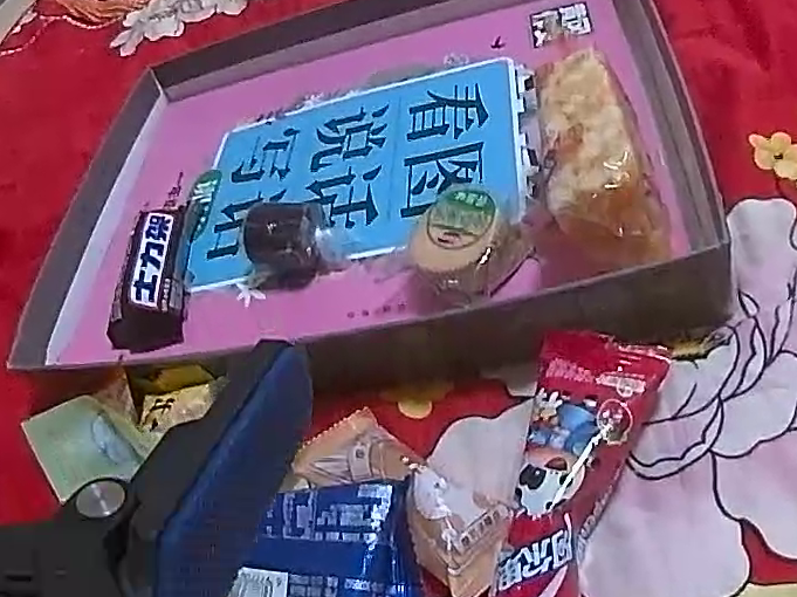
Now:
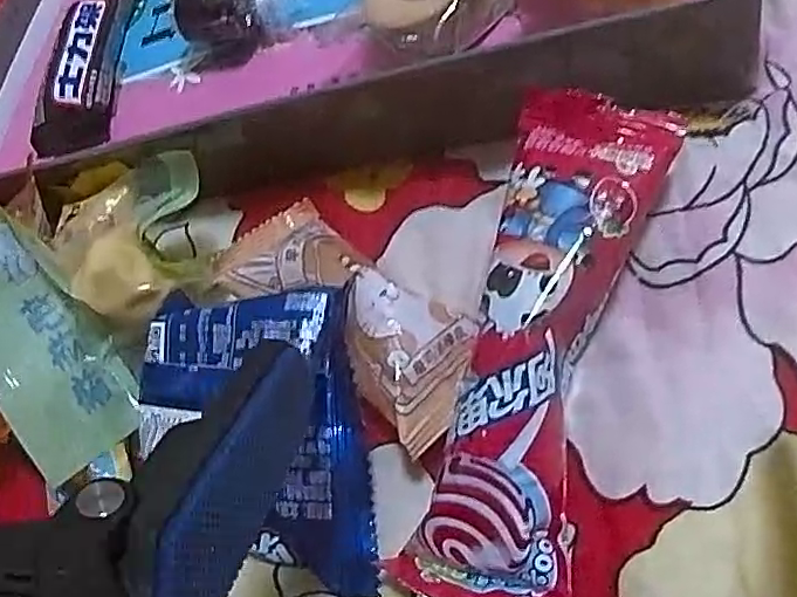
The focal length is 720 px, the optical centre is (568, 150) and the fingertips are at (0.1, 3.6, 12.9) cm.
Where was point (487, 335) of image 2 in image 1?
[519, 517]
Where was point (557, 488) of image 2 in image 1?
out of view
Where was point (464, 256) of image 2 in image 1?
[499, 458]
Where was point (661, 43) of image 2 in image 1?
[653, 284]
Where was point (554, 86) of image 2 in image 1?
[567, 325]
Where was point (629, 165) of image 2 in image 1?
[626, 389]
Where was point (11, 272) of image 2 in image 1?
[109, 455]
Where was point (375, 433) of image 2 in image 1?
[430, 591]
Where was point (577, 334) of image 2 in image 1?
[588, 516]
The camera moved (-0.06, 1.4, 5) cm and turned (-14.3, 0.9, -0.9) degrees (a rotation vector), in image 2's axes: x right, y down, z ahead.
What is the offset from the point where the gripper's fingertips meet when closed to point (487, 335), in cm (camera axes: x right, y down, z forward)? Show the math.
In image 1: (519, 517)
Lens distortion: too large to triangulate
Depth by eye ≈ 13.8 cm
Right of the camera = (x - centre x) · depth / focal length = (487 - 568) · 13.8 / 720 = -1.6 cm
Down from the camera = (y - centre y) · depth / focal length = (335 - 150) · 13.8 / 720 = 3.5 cm
From the fingertips = (right, down, depth) - fingertips = (-1.6, 3.5, 13.8) - (0.1, 3.6, 12.9) = (-1.7, -0.1, 0.9) cm
Between the fingers? maybe
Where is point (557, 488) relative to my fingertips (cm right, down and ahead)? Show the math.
In image 1: out of view, so can't triangulate
Depth by eye ≈ 12.9 cm
Right of the camera ≈ -0.2 cm
Down from the camera ≈ 6.6 cm
From the fingertips = (right, down, depth) - fingertips = (-0.2, 6.6, 12.9) - (0.1, 3.6, 12.9) = (-0.3, 3.0, 0.0) cm
Between the fingers? no
